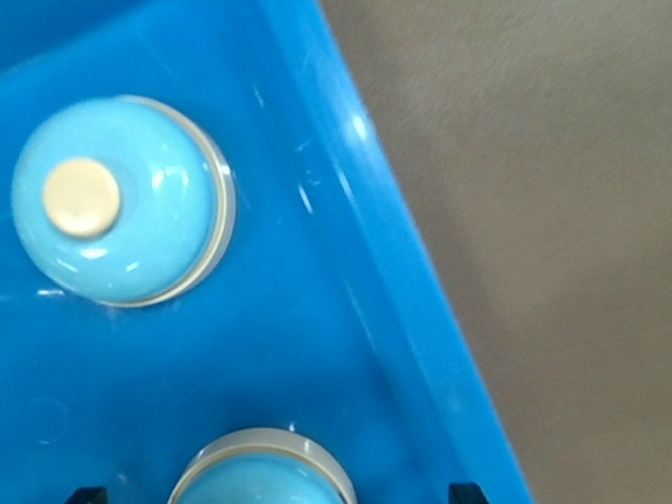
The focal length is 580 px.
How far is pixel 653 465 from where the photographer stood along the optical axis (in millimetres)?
190

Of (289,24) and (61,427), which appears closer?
(289,24)

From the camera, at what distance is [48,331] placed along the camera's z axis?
190mm

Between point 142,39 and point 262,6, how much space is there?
0.05 meters

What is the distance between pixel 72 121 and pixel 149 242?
1.52 inches

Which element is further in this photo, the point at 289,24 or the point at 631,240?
the point at 631,240

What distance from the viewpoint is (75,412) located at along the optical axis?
0.19 meters

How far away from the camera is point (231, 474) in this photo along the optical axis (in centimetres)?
16.4

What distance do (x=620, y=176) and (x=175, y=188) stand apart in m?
0.14

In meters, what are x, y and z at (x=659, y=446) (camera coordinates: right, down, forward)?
(0.107, 0.064, 0.189)

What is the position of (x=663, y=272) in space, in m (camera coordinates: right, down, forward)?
(0.105, 0.007, 0.187)

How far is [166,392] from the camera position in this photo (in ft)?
0.62

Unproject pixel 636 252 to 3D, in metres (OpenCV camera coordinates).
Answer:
(0.096, 0.000, 0.187)

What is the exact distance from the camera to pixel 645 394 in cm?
18.9

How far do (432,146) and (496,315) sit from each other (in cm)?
5.8

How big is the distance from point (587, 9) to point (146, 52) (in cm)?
13.9

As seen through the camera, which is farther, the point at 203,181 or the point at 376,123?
the point at 376,123

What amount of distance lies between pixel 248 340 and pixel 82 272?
57 millimetres

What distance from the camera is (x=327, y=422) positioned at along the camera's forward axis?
0.619 feet

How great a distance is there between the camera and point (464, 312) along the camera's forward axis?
0.617 feet

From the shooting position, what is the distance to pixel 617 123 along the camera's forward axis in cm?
18.6
